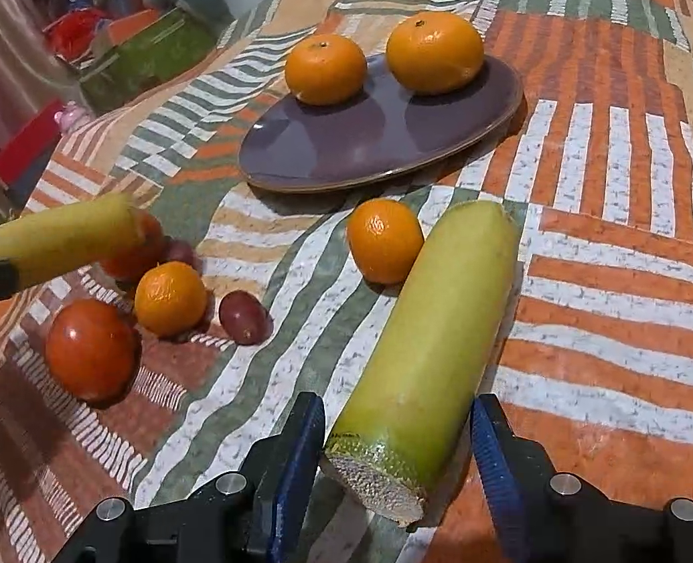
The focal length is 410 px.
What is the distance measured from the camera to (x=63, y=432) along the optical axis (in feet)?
0.551

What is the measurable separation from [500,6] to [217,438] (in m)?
0.436

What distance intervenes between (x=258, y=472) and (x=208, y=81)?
47.3 centimetres

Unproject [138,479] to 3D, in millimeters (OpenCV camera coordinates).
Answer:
(-83, 74, 133)

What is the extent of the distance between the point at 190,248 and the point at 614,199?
0.223m

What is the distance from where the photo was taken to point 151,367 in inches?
7.08

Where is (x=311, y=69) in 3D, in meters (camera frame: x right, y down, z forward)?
(-0.029, -0.154, 0.275)

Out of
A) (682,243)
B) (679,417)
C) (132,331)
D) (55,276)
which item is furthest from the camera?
(132,331)

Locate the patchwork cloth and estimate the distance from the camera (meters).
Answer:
[639,278], 0.136 meters

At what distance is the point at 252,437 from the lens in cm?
13.9

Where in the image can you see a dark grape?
[242, 316]

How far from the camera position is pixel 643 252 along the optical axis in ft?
0.466

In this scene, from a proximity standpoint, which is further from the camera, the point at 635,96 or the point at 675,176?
the point at 635,96

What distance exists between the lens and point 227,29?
54.5 cm

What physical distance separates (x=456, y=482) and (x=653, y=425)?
68 mm

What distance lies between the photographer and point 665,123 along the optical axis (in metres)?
0.181

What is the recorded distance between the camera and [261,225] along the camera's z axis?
0.237 metres

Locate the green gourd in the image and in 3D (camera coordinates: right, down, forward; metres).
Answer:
[429,350], at (0.022, 0.018, 0.107)

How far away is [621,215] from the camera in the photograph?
6.10 inches

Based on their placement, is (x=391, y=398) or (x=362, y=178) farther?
(x=362, y=178)

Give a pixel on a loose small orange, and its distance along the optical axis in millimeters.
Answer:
[383,249], 151 millimeters
